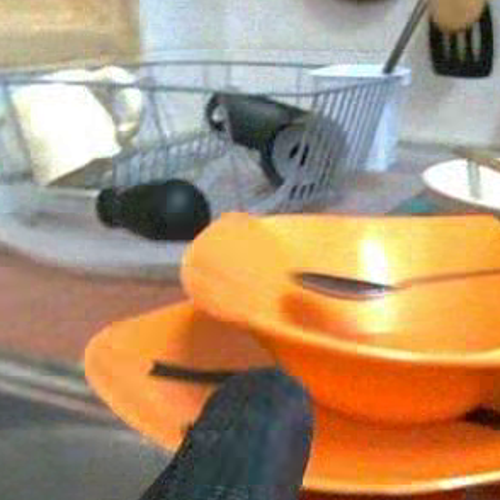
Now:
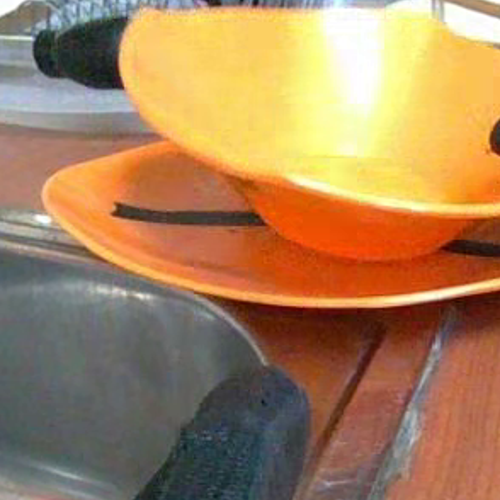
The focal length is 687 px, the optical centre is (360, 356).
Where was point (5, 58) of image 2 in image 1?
[72, 209]
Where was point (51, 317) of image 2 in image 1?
[81, 468]
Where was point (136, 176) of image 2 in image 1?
[175, 335]
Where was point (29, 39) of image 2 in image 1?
[94, 194]
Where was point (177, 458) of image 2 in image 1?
on the gripper
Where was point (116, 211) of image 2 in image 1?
[150, 372]
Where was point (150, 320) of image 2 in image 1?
hidden
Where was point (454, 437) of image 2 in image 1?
out of view
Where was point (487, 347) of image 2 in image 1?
out of view
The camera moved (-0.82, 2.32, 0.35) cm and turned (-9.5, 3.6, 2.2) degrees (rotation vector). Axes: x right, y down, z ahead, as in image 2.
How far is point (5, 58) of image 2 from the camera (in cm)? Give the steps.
Match in image 1: (72, 209)
Lens distortion: too large to triangulate
Estimated depth ≈ 44.8 cm
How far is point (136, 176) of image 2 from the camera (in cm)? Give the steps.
Match in image 1: (175, 335)
Lens distortion: small
With the camera's turn undone = (175, 335) rotated by (9.5, -3.6, -2.2) degrees = (121, 226)
Shift in y = 226 - 176 = 50 px
Pixels from centre = 226 - 356 = -130 px
Depth = (focal length * move down - pixels from centre * move ahead) / shift = (687 * 2.32 - (-130) * 0.35) / 50 = (1593.84 - (-45.5)) / 50 = 1639.34 / 50 = 32.8 cm
